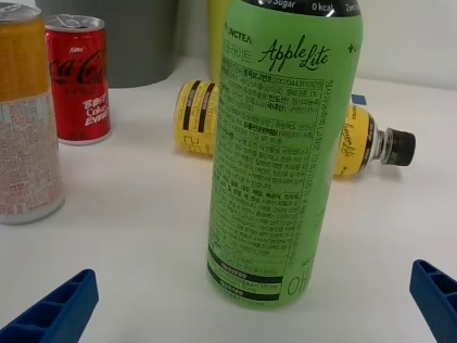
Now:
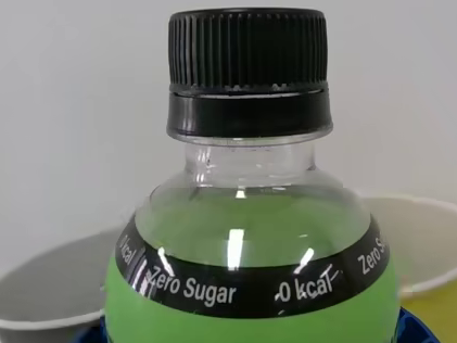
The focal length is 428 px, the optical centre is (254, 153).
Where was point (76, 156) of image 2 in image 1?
out of view
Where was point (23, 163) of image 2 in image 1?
out of view
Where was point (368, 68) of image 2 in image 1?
out of view
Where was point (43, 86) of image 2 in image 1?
out of view
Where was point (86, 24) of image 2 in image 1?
out of view
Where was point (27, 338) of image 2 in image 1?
out of view
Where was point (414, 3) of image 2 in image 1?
out of view
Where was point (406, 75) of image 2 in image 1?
out of view
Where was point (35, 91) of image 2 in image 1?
out of view
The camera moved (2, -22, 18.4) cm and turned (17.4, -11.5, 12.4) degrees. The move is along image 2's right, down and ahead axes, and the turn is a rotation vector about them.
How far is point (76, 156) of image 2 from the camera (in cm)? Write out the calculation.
In image 1: out of view, so can't triangulate
Depth ~ 47.0 cm
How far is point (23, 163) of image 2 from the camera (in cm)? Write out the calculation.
In image 1: out of view, so can't triangulate
Depth ~ 48.2 cm
